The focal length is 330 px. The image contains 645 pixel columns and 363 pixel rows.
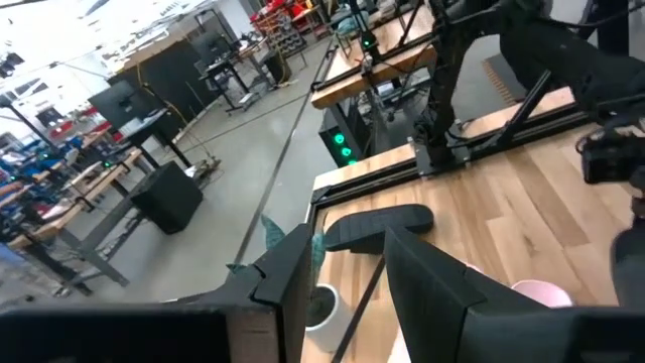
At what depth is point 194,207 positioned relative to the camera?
3767mm

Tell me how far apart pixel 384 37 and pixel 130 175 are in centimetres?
338.6

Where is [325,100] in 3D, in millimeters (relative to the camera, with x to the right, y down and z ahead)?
(3, -484, 1887)

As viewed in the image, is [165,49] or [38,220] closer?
[38,220]

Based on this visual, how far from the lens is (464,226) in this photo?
0.660m

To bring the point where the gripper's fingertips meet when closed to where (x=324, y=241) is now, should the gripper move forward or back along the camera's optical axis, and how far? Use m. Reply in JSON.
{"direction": "forward", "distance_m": 0.450}

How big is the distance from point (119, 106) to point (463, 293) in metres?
4.570

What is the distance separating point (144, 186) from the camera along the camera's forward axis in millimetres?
3473

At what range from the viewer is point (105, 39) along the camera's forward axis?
477.9 cm

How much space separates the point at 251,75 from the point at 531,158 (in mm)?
6469

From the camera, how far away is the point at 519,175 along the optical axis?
27.29 inches

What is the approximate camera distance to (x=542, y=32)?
45.5cm

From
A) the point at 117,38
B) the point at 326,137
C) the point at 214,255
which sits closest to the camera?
the point at 326,137

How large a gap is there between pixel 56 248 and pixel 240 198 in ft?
5.881

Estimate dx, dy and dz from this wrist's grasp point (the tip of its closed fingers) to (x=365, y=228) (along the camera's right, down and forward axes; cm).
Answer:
(7.6, 7.5, 58.5)

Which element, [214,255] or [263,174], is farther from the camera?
[263,174]

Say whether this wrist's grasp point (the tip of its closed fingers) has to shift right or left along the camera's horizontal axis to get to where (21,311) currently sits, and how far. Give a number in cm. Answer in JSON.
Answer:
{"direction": "left", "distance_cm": 4.2}

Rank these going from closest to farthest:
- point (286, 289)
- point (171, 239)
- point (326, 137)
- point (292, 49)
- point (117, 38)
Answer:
1. point (286, 289)
2. point (326, 137)
3. point (171, 239)
4. point (117, 38)
5. point (292, 49)

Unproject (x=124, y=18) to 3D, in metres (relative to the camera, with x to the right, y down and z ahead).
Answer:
(-3.066, -2.536, 4.947)

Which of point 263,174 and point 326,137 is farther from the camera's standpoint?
point 263,174

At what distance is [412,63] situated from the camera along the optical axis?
1699 millimetres

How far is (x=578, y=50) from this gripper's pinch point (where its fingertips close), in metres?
0.493

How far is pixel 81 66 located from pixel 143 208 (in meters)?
2.653

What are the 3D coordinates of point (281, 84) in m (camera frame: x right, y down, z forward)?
(-0.823, -1.919, 6.265)

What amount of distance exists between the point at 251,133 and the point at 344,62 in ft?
10.263

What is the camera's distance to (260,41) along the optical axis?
20.241 feet

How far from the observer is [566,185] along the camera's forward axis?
61.7 centimetres
